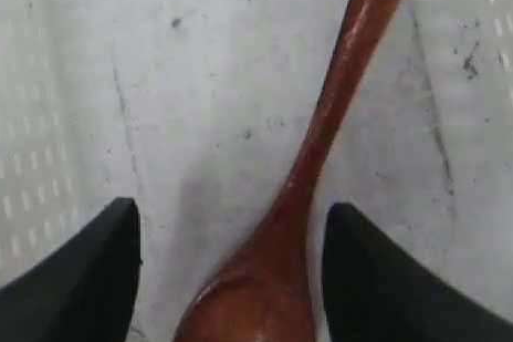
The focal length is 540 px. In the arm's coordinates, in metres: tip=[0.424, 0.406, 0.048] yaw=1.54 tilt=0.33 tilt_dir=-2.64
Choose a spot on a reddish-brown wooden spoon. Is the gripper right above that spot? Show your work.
Reddish-brown wooden spoon: at (289, 223)
Where the gripper would land: (244, 206)
Offset right in the image ~ 0.013 m
Offset up in the image ~ -0.003 m
Image right, in the arm's axes = (cos(yaw), sin(yaw)) = (cos(1.54), sin(1.54)) = (0.031, 1.000)
Image up, in the arm's axes = (-sin(yaw), cos(yaw)) = (-1.000, 0.031)
Move = offset right * image right + offset up * image up = 0.013 * (0.031, 1.000) + (-0.003) * (-1.000, 0.031) = (0.003, 0.013) m
Goal = tip + move = (0.424, 0.406) + (0.003, 0.013) = (0.427, 0.419) m
Length of the move = sqrt(0.003**2 + 0.013**2) = 0.013 m
Lined up (within 0.02 m)? 0.013 < 0.02, so yes
